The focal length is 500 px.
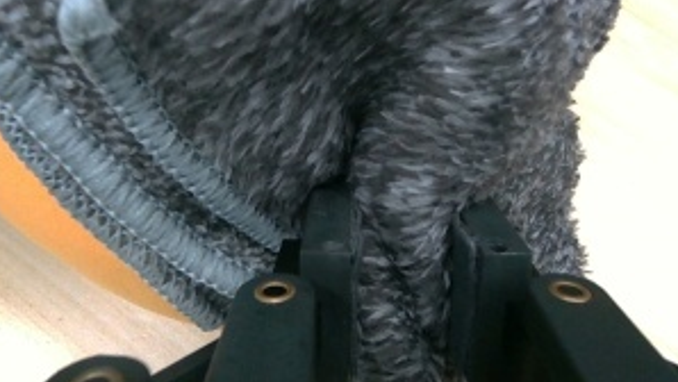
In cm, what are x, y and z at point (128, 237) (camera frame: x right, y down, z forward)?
(-3.2, 0.7, 7.7)

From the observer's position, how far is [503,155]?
89 mm

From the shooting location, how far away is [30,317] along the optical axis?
16.3 centimetres

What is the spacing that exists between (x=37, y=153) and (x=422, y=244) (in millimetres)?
60

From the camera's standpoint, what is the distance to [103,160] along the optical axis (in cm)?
7.1

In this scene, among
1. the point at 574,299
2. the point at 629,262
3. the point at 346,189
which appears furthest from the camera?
the point at 629,262

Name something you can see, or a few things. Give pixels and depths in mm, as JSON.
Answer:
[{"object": "grey cloth", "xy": [349, 55], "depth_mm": 81}]

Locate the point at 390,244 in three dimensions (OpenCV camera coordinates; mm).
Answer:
(9, 9, 87)

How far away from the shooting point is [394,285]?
0.087m

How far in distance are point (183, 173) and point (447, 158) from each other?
0.044m

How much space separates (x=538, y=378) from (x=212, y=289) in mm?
52

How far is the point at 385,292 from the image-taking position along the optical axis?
87mm

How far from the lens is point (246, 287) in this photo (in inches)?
2.78

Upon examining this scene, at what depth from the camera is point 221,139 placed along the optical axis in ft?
0.258

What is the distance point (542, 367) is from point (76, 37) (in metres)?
0.076

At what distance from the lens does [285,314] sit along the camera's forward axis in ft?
0.210

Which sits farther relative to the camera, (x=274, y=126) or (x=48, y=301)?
(x=48, y=301)

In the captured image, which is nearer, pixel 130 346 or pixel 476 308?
pixel 476 308
